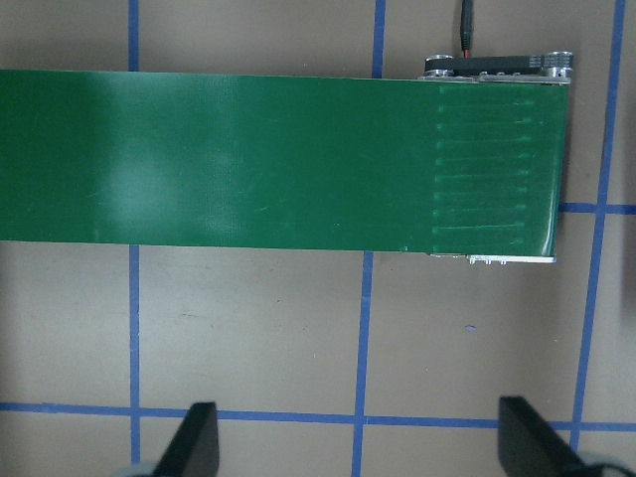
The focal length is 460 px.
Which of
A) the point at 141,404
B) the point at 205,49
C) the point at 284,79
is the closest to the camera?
the point at 284,79

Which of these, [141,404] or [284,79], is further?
[141,404]

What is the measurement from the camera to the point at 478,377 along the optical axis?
1.636 feet

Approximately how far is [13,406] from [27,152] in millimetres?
291

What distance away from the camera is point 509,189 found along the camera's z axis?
40.5cm

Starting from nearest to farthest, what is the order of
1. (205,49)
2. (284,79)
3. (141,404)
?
(284,79)
(205,49)
(141,404)

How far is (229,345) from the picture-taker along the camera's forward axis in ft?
1.616

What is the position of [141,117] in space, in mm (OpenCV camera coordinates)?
(-155, -104, 396)

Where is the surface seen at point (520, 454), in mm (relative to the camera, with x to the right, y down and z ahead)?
(56, 61, 128)

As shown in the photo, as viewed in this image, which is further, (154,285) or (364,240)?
(154,285)

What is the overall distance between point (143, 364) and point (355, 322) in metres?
0.232

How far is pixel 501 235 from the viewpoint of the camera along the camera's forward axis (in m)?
0.409

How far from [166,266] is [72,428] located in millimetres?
214

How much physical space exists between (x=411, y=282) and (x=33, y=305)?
0.402 m

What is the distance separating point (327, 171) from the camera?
402mm

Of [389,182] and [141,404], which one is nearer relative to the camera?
[389,182]

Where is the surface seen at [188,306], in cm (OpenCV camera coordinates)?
(-14.1, 7.3, 48.7)

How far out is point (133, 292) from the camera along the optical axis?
485 millimetres

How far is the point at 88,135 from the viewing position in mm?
397

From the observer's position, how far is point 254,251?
1.575ft

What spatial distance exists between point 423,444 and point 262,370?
0.197m

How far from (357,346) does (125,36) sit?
0.393 meters

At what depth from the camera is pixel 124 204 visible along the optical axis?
40.4cm
